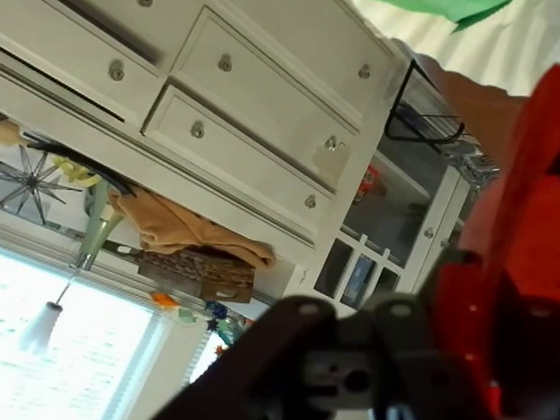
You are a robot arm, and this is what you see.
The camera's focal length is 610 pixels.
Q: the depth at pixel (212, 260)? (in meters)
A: roughly 2.023m
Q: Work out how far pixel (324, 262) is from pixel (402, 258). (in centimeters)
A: roughly 45.0cm
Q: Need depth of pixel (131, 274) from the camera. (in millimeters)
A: roughly 2275mm
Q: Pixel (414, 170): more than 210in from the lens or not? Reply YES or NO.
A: NO
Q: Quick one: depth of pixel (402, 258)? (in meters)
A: roughly 2.508m
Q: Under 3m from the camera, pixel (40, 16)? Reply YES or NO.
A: YES
